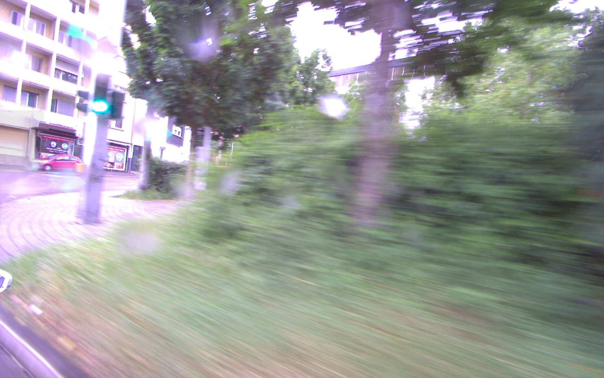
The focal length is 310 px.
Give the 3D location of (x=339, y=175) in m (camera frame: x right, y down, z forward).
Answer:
(0.36, -0.21, 3.11)

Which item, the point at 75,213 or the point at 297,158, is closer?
the point at 297,158

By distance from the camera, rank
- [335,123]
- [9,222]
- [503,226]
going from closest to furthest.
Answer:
[503,226]
[335,123]
[9,222]

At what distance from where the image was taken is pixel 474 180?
9.63 ft

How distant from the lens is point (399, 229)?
2.89 metres

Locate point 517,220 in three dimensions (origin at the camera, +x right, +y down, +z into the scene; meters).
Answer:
(2.01, 0.20, 2.91)

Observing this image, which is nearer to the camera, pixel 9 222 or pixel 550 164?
pixel 550 164

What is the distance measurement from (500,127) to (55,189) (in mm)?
16812

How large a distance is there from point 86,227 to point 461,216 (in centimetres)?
687

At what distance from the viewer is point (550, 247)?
9.00 feet

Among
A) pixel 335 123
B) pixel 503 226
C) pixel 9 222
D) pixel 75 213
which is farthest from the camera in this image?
pixel 75 213

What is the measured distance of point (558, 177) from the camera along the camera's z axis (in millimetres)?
3060

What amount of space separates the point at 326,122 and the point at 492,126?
187 centimetres

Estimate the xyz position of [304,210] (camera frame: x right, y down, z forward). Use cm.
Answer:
(0, 12, 292)

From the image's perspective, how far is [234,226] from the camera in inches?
129

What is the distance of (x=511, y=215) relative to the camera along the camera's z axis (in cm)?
283

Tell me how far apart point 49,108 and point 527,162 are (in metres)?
34.8

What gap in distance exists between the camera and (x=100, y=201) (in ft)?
22.1

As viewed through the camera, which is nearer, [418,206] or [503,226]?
[503,226]

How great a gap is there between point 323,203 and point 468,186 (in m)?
1.38

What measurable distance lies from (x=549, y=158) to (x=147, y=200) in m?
11.5

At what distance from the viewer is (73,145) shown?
30.4 meters

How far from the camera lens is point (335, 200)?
9.80 feet
